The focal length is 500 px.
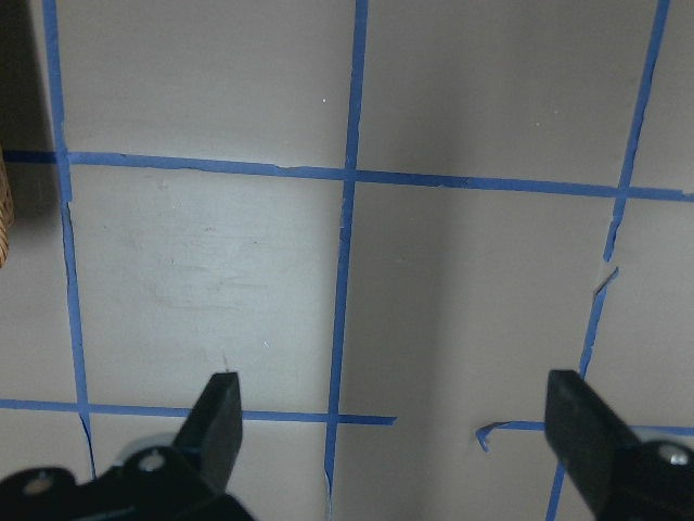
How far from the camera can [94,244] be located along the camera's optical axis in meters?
0.44

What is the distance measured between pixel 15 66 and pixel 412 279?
1.222 feet

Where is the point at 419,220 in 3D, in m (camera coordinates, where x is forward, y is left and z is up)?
(0.441, -0.059, 0.034)

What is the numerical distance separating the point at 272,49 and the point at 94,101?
15.2cm

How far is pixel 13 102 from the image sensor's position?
0.41m

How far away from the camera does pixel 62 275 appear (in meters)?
0.44

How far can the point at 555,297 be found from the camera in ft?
1.51

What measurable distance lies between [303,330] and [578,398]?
0.36 m

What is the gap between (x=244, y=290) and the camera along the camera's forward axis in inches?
17.77

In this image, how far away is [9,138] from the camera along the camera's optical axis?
1.360 ft

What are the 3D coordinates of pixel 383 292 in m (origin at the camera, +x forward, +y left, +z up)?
(0.455, -0.029, -0.030)

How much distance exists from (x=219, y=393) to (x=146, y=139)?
353 mm

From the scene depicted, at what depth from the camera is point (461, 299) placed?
1.499ft

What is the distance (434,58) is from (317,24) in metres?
0.10

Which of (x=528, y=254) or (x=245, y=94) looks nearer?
(x=245, y=94)

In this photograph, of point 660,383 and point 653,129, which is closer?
point 653,129

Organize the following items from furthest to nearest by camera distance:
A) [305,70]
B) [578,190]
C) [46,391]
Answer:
[46,391], [578,190], [305,70]

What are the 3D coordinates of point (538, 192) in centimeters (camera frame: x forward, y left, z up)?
(43.9, -16.3, 5.8)

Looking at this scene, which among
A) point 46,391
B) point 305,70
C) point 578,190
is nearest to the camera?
point 305,70

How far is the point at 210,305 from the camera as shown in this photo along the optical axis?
0.45 m

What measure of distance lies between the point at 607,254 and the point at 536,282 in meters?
0.07

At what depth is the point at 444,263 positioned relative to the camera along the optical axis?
17.70 inches

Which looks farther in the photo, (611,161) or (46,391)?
(46,391)
